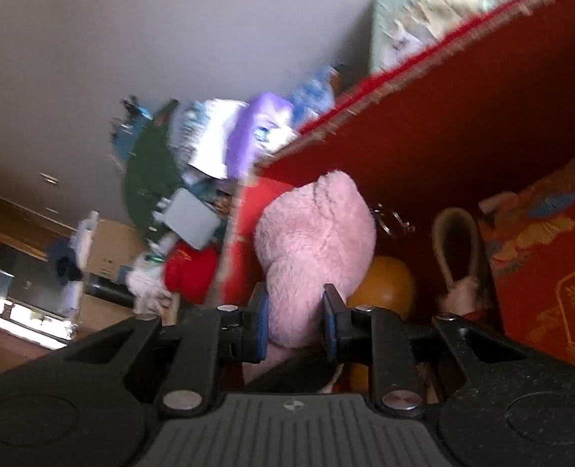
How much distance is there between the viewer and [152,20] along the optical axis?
579mm

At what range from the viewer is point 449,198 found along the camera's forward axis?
0.22 metres

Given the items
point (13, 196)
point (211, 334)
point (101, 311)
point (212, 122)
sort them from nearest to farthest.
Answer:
point (211, 334), point (212, 122), point (101, 311), point (13, 196)

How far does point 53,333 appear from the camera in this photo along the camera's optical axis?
3220mm

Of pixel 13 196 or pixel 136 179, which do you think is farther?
pixel 13 196

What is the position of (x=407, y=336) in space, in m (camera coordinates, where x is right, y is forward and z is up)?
(0.029, 0.085, -0.025)

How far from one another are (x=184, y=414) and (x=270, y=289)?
0.262 ft

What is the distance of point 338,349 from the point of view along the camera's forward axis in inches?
3.87

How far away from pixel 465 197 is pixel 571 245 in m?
0.09

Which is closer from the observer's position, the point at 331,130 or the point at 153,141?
the point at 331,130

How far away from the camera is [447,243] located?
0.640 feet

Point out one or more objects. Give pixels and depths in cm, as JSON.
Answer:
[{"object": "red box", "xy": [471, 115], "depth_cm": 14.9}, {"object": "orange ball", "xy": [389, 286], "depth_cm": 21.6}]

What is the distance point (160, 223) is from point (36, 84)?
1.997ft

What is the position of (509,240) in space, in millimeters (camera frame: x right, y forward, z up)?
(109, 161, -6)

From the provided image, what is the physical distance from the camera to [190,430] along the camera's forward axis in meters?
0.05

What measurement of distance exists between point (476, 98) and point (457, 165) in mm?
52

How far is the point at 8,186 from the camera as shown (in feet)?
5.42

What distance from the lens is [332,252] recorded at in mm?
147
